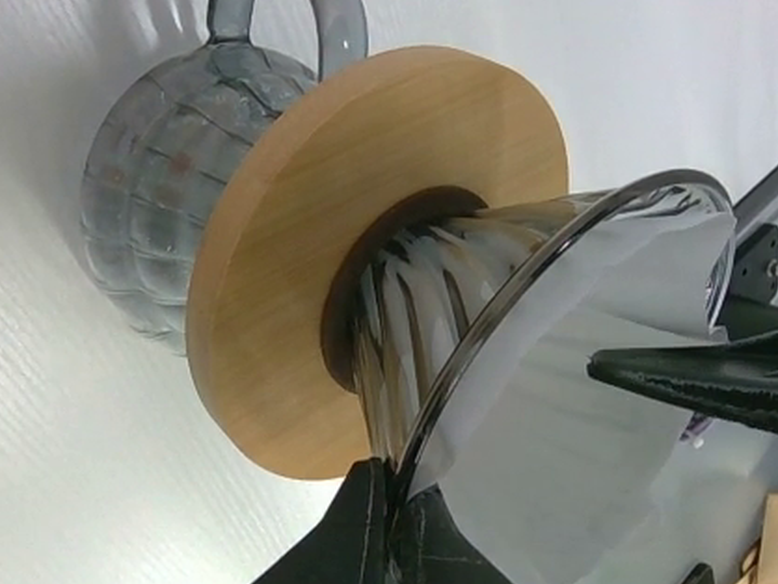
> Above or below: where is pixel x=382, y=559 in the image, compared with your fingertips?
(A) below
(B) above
A
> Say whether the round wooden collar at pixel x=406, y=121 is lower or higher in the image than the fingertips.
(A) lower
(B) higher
B
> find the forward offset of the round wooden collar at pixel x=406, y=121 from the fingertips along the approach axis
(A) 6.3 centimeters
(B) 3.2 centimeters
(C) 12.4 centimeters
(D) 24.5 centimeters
A
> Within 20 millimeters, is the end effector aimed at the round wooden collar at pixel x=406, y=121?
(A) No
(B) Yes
A
